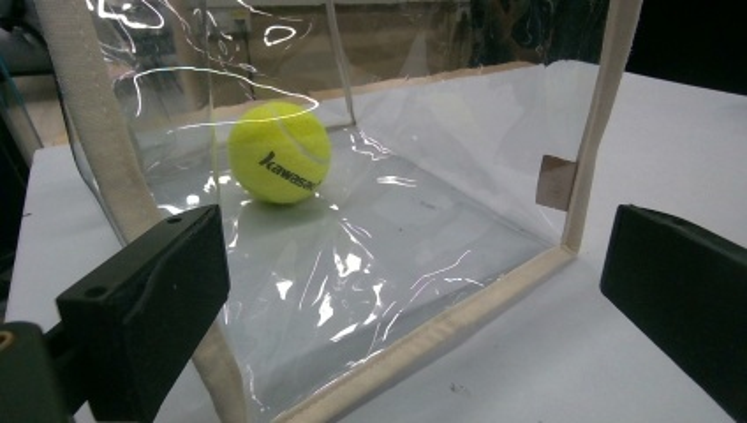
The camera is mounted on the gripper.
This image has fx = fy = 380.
**Question:** Could a parallel gripper set to 4 centimeters close around the ball? (yes/no)
**Answer:** no

**Question:** How far away from the viewer does the ball sit?
**Answer:** 23.3 centimeters

